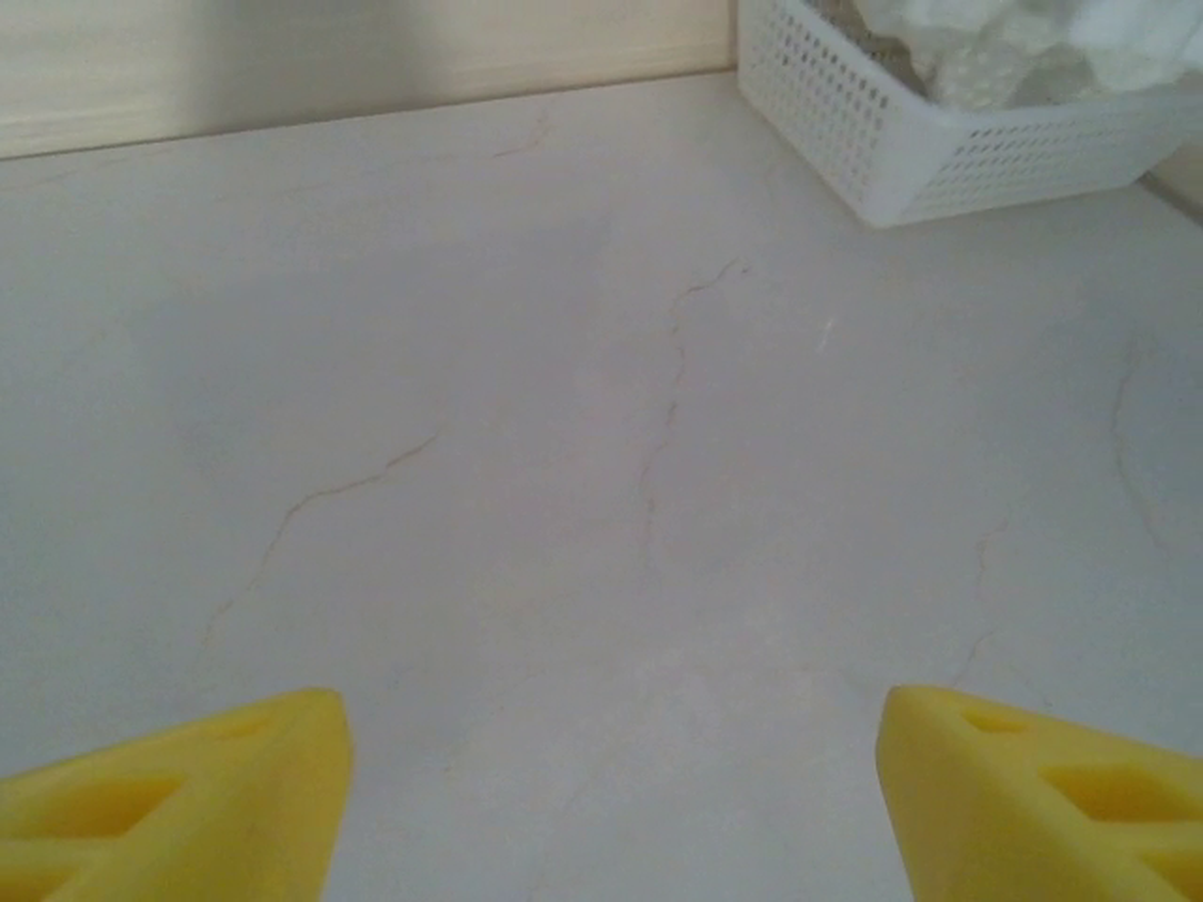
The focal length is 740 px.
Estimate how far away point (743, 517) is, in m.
0.345
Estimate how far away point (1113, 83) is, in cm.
41.7
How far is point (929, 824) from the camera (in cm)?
8.2
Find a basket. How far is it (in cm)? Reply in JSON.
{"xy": [905, 158], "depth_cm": 43.6}
